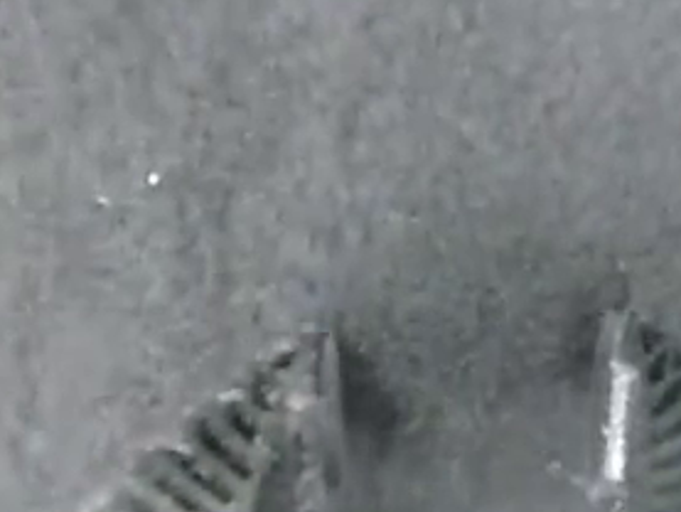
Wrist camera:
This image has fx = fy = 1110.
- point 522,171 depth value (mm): 116
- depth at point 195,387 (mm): 124
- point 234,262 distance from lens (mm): 120
